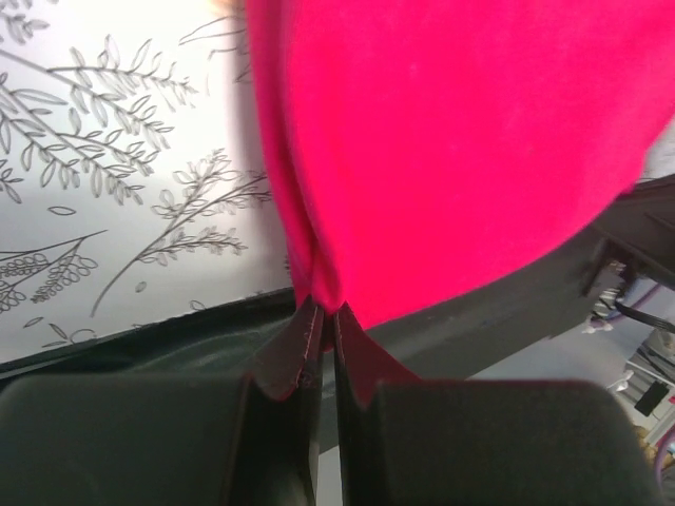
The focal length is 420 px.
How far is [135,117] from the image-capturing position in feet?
0.347

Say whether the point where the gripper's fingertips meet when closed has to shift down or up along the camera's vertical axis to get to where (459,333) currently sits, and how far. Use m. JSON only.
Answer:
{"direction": "down", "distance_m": 0.033}

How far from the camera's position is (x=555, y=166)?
0.653 feet

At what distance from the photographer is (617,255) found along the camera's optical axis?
34.3 centimetres

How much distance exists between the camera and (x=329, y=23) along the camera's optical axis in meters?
0.114

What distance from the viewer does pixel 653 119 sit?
0.226 metres

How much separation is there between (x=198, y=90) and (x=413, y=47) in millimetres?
69

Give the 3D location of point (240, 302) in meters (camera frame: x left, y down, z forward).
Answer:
(0.034, 0.017, 0.158)

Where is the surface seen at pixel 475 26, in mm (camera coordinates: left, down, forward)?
(-49, -77, 138)

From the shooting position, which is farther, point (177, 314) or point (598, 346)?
point (598, 346)

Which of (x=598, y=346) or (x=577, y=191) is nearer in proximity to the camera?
(x=577, y=191)

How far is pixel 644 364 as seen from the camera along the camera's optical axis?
63.5 cm

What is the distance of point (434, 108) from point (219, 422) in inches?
5.39

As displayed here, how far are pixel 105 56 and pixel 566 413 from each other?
0.112 meters

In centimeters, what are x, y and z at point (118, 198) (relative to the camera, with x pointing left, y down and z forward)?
(5.8, -1.6, 11.4)

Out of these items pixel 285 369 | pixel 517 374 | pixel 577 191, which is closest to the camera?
pixel 285 369

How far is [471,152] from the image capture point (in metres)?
0.166

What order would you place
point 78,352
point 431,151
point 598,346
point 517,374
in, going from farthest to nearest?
point 598,346
point 517,374
point 431,151
point 78,352

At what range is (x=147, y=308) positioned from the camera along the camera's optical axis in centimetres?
13.6

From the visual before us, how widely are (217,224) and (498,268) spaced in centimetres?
14.2

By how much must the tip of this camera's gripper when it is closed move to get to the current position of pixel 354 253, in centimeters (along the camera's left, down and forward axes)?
(-1.1, -1.9, 0.4)

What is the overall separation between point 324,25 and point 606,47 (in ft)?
0.470

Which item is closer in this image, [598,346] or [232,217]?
[232,217]

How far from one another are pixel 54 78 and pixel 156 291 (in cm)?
6.7

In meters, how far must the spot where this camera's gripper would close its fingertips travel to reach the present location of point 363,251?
0.026

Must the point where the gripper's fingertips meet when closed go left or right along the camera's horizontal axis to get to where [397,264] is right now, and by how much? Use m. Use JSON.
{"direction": "right", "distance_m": 0.029}

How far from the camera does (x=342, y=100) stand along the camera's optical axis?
5.01 inches
